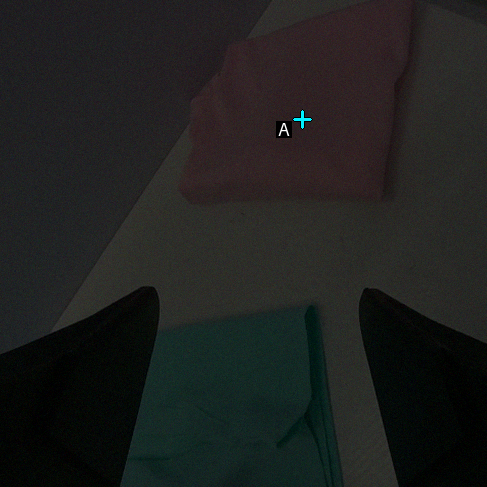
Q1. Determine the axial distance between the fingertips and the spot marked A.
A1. Looks like 23.0 centimeters.

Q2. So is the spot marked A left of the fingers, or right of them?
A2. From what I can see, right.

